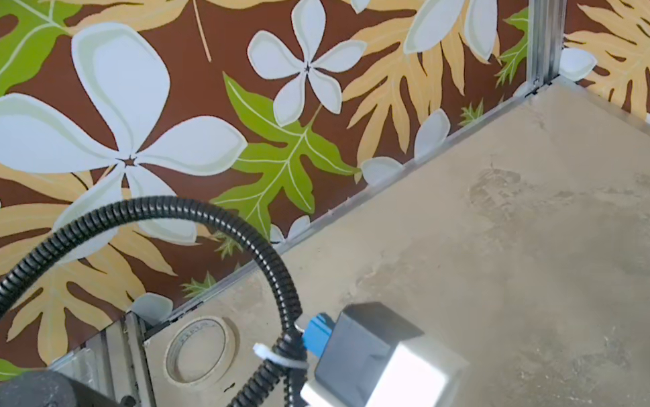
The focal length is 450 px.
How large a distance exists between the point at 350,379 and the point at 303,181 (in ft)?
1.750

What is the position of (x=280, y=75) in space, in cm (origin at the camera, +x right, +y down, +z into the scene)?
(-4.9, -14.1, 58.0)

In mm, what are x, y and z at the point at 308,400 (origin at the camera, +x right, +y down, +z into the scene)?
(-5, 67, 159)

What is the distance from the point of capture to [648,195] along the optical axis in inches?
20.46

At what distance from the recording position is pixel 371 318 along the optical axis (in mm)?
158

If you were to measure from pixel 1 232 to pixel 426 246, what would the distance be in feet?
1.596

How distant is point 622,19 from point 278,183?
1.669 feet

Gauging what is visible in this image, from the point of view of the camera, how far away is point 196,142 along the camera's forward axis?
57.9 cm

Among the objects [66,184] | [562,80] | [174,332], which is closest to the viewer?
[66,184]

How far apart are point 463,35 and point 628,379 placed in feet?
1.566

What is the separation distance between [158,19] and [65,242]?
0.342m

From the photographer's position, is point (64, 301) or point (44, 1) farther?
point (64, 301)

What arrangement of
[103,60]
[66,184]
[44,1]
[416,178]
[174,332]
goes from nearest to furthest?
[44,1] < [103,60] < [66,184] < [174,332] < [416,178]

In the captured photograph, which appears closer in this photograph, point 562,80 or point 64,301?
point 64,301

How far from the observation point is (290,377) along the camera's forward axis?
0.572 feet

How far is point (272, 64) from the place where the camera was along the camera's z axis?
1.868 ft

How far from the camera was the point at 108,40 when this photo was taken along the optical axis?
0.484 meters

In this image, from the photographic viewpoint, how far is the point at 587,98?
26.10 inches

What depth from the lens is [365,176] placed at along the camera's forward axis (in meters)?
0.726

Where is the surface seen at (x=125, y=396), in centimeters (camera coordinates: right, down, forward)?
(-24.7, 22.9, 57.5)

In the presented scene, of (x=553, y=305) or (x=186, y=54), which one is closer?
(x=553, y=305)

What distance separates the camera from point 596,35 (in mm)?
642

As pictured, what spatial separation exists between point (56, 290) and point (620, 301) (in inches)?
26.33
